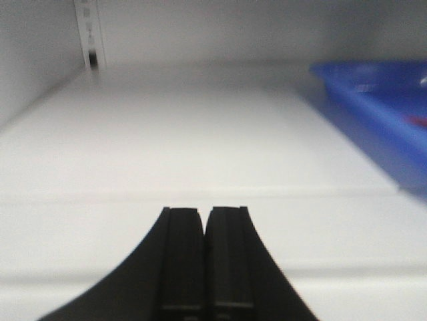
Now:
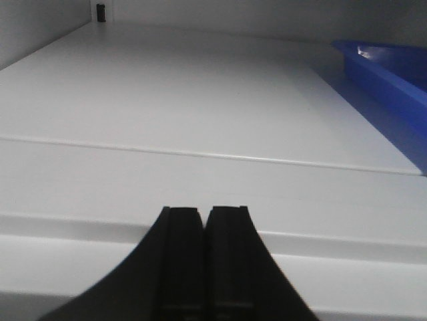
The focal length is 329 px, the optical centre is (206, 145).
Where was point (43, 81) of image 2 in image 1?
[44, 137]
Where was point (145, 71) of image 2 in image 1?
[138, 114]
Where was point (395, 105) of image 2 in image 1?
[374, 123]
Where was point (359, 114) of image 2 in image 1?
[341, 135]
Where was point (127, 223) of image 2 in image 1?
hidden
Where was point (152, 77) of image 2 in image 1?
[145, 119]
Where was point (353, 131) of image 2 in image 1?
[336, 153]
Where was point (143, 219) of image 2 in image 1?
hidden
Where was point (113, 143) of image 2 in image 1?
[111, 192]
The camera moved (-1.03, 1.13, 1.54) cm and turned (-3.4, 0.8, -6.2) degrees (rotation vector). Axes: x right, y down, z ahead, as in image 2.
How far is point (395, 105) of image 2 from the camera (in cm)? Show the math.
In image 1: (374, 123)
Lens distortion: small
With the camera's turn undone = (374, 123) rotated by (3.4, -0.8, 6.2) degrees = (371, 122)
Parallax in x = 371 − 395 = -24 px
Pixels from centre = 371 − 206 = 165 px
Depth = (focal length × move right − pixels from centre × move ahead) / parallax = (329 × (-1.03) − 165 × 1.54) / (-24) = (-338.87 − 254.1) / (-24) = -592.97 / (-24) = 24.7 cm
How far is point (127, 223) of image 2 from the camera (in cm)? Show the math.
In image 1: hidden, so can't triangulate
Estimated depth ≈ 13.3 cm
